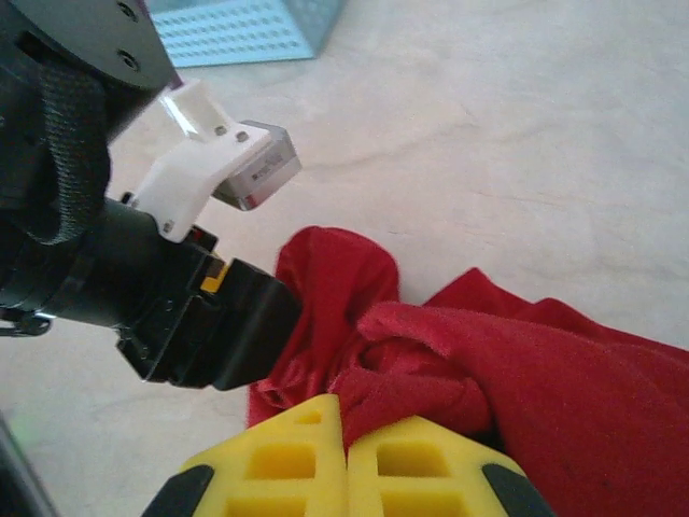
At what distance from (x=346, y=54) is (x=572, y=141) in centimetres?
24.0

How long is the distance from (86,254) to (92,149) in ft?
0.196

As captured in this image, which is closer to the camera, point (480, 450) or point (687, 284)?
point (480, 450)

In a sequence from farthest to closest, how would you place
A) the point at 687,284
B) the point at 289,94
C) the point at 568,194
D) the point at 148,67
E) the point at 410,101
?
the point at 289,94 → the point at 410,101 → the point at 568,194 → the point at 687,284 → the point at 148,67

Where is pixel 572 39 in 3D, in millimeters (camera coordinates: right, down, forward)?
(178, -168, 320)

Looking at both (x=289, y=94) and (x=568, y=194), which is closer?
(x=568, y=194)

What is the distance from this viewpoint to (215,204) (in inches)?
16.43

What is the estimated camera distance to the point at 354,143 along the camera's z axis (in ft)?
1.216

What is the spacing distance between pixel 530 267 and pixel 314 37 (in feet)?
1.042

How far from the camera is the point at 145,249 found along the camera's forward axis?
0.178m

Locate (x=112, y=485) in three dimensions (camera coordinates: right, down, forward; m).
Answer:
(-0.183, 0.181, 0.337)

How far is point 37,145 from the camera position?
0.110m

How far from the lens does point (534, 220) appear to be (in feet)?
0.910

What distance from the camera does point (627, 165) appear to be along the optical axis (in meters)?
0.266

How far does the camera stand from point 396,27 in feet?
1.336

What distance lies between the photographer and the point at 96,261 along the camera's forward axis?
161mm

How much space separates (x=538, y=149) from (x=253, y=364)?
0.241 meters
